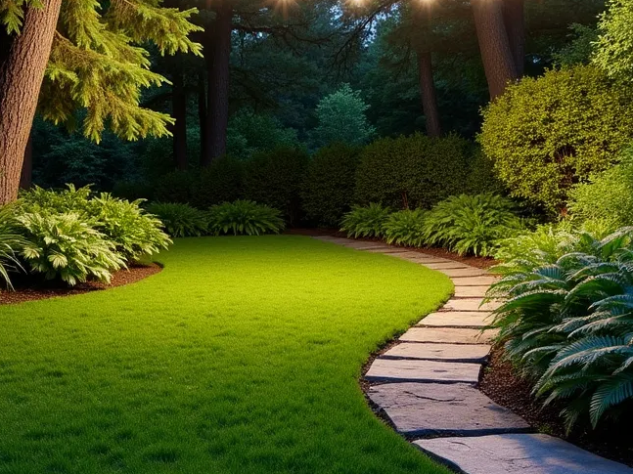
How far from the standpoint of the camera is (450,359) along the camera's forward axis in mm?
4484

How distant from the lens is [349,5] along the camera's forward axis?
16.2 meters

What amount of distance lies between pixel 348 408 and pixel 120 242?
5446 millimetres

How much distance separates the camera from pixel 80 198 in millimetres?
8543

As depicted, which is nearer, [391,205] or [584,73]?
[584,73]

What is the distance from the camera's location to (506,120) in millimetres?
9284

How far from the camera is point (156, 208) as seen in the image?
13269mm

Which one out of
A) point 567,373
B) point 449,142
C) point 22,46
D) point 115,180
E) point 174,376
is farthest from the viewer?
point 115,180

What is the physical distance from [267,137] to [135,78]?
1637 centimetres

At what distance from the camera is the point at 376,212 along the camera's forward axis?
1229cm

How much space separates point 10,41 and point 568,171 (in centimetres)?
660

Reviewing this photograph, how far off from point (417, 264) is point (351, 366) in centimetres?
482

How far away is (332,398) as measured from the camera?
3586 mm

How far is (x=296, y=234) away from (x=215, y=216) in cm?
158

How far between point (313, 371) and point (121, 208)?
508 cm

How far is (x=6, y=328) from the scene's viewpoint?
511cm

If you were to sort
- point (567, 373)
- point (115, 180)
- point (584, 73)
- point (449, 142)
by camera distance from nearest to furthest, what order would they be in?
point (567, 373) → point (584, 73) → point (449, 142) → point (115, 180)

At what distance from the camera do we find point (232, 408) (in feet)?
11.2

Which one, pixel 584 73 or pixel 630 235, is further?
pixel 584 73

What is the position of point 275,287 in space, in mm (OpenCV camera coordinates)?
(-413, 509, 7044)

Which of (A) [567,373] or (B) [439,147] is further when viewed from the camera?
(B) [439,147]

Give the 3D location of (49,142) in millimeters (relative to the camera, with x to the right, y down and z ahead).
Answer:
(-9889, -3509, 25827)

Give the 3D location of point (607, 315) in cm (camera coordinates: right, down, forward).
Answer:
(136, 37, 340)
